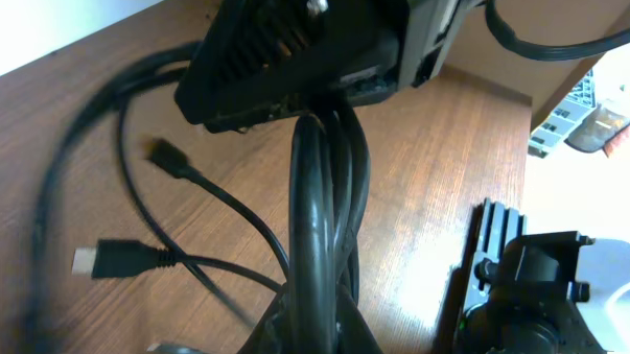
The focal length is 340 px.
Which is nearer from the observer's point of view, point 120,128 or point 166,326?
point 166,326

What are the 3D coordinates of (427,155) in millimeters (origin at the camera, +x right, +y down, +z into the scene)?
(182, -35, 545)

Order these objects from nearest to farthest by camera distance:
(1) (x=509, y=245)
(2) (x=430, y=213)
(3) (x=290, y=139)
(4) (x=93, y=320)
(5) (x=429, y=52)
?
(5) (x=429, y=52)
(1) (x=509, y=245)
(4) (x=93, y=320)
(2) (x=430, y=213)
(3) (x=290, y=139)

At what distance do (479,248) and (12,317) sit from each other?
1.670 feet

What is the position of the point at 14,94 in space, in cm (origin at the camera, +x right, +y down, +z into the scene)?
(-45.7, -12.5, 51.9)

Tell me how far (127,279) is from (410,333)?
1.016 feet

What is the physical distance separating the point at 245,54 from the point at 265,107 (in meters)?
0.020

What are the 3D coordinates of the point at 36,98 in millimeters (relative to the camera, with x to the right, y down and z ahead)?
(-425, -119, 520)

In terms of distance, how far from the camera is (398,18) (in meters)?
0.098

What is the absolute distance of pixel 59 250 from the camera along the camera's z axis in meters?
0.374

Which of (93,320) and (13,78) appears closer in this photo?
(93,320)

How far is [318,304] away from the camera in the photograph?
0.067m

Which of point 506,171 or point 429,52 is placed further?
point 506,171

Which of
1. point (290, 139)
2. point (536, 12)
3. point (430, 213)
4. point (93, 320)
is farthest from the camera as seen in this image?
point (536, 12)

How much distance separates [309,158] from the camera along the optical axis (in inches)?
3.05

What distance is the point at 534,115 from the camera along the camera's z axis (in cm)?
70.3

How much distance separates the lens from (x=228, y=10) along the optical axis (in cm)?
12.2

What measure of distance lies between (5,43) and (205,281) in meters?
0.505

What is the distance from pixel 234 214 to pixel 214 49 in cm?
32.5

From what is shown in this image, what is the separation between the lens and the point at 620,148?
1.960m

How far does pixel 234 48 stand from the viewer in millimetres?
127

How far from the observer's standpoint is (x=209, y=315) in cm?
35.0

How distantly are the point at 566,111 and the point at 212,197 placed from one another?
195.3 cm
